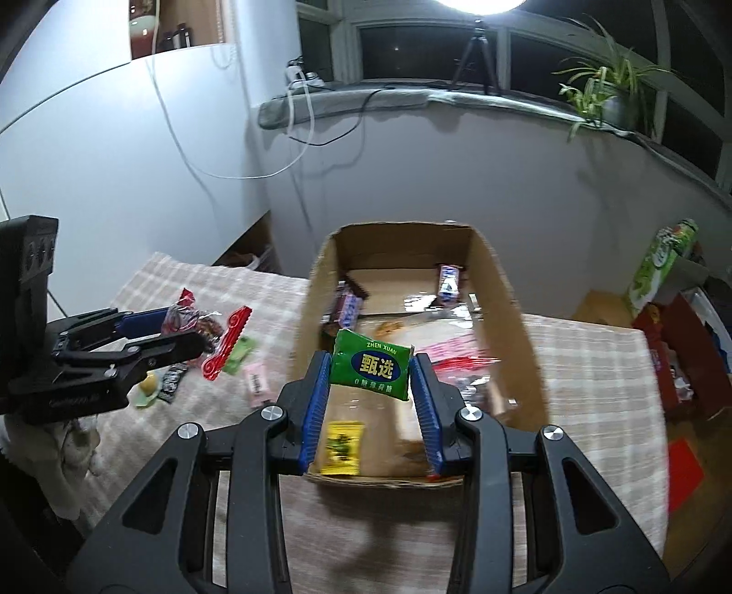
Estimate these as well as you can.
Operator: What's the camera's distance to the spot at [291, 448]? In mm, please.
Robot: around 64 mm
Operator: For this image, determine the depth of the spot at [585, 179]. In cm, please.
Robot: around 43.7 cm
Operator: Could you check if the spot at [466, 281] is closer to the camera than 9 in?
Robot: no
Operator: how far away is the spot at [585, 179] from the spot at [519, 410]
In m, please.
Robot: around 0.549 m
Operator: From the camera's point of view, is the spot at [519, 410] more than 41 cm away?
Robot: no
